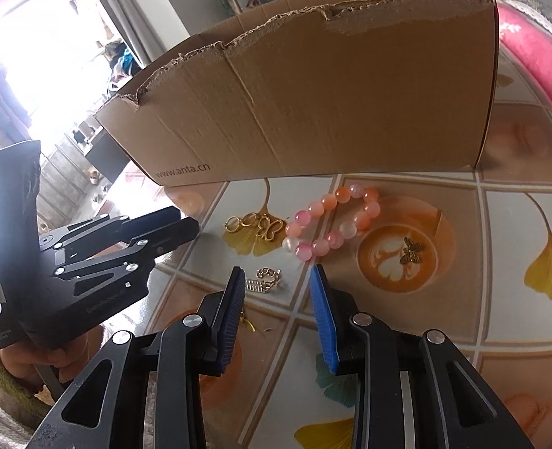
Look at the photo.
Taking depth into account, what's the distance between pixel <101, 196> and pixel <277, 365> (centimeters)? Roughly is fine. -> 172 centimeters
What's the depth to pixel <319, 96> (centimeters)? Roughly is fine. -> 12 centimeters
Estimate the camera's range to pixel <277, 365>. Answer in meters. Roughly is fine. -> 0.11 meters
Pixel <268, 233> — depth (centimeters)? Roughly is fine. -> 16 centimeters
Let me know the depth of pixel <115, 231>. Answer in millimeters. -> 167 millimeters
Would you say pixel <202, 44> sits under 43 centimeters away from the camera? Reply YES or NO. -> YES
